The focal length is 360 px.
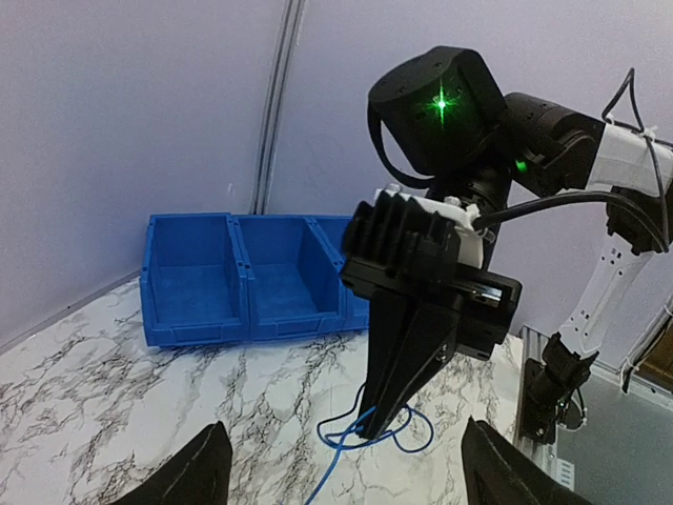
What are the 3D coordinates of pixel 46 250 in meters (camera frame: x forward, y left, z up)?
(0.420, 0.462, 0.014)

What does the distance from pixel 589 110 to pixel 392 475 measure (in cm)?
68.8

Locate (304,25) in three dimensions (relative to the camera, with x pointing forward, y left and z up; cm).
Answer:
(69.2, 8.9, 53.6)

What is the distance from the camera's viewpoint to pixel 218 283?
2.057 ft

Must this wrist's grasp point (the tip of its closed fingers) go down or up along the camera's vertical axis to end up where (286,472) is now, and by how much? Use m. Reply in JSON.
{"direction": "down", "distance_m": 0.198}

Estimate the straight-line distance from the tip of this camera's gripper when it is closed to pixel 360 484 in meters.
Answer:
0.352

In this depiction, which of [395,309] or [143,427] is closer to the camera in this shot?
[395,309]

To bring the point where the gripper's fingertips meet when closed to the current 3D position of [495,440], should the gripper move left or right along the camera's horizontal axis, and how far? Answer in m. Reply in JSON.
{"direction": "right", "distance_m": 0.037}

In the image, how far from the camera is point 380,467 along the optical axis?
39.4cm

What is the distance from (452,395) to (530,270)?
336mm

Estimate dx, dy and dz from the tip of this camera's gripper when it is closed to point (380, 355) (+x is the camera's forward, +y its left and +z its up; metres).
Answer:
(0.084, -0.018, 0.004)

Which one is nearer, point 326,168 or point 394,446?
point 394,446

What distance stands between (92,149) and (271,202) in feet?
1.722

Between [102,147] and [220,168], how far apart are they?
309 millimetres

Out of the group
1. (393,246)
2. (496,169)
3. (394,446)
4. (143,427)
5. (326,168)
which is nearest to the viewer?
(393,246)

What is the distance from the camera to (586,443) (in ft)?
1.516

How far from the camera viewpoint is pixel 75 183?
43.1cm

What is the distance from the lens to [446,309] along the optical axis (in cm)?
16.9

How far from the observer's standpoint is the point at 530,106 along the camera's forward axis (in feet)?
0.701

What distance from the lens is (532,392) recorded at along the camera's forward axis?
1.739 ft

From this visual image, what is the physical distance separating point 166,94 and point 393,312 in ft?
1.882

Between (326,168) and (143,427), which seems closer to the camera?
(143,427)

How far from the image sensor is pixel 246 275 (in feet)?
1.600

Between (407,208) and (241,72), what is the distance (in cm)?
70.6

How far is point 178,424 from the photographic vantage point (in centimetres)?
38.1

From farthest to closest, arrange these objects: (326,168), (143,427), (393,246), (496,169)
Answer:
(326,168)
(143,427)
(496,169)
(393,246)

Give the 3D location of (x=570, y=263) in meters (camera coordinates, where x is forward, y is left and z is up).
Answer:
(0.636, -0.473, -0.008)
